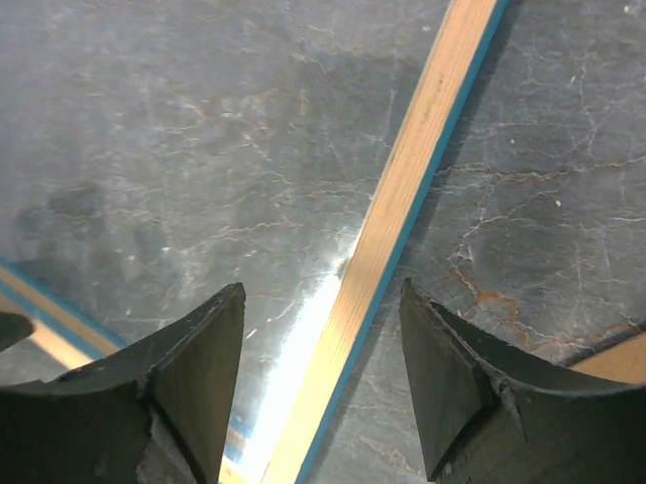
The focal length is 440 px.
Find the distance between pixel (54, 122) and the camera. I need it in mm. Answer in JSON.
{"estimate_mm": 268}
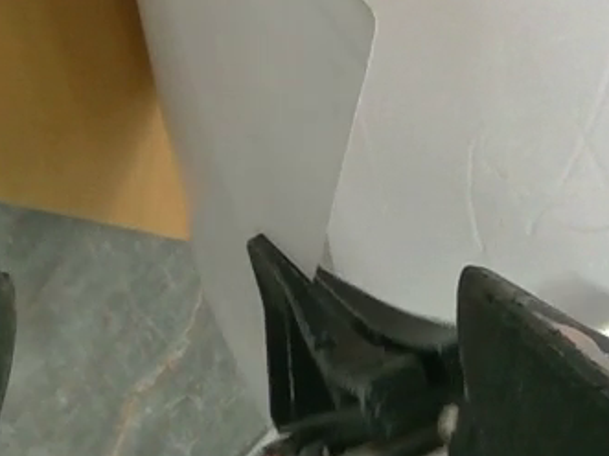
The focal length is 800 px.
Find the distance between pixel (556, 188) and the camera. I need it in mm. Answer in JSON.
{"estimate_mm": 709}
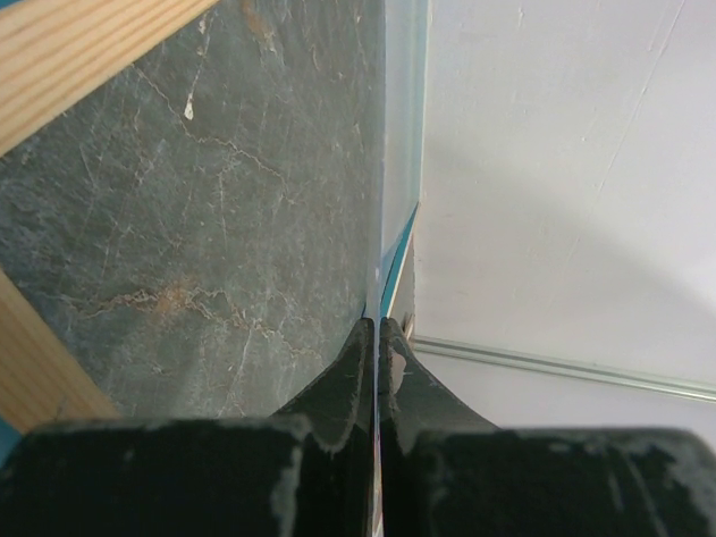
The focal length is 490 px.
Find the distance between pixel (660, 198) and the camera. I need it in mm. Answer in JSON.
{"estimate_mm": 586}
